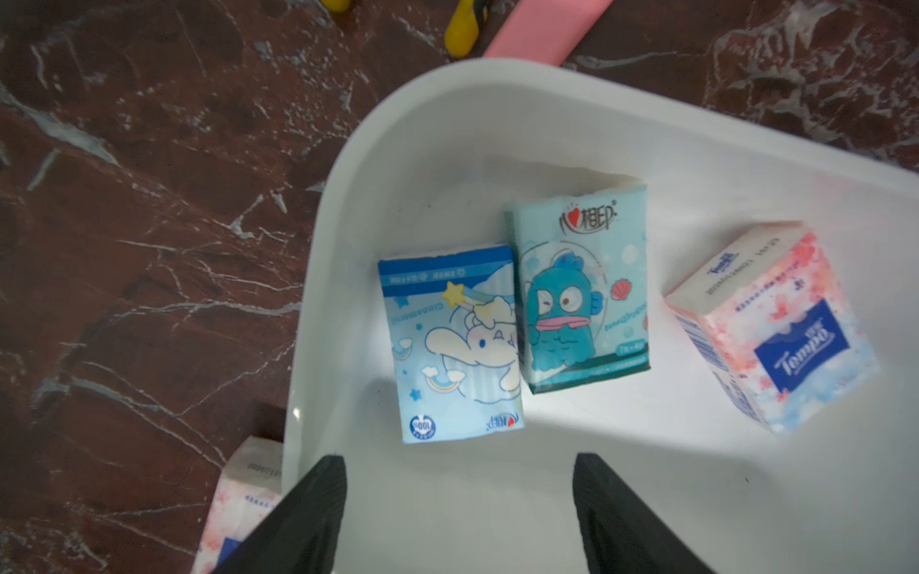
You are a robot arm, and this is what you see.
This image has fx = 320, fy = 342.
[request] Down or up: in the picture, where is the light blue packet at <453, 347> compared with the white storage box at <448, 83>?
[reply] Down
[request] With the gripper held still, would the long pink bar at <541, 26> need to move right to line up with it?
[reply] No
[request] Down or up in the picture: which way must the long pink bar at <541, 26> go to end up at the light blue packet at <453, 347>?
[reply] Down
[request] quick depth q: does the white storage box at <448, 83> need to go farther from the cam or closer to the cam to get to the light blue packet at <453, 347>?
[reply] Farther
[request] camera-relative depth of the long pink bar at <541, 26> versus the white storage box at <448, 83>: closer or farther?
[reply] Farther
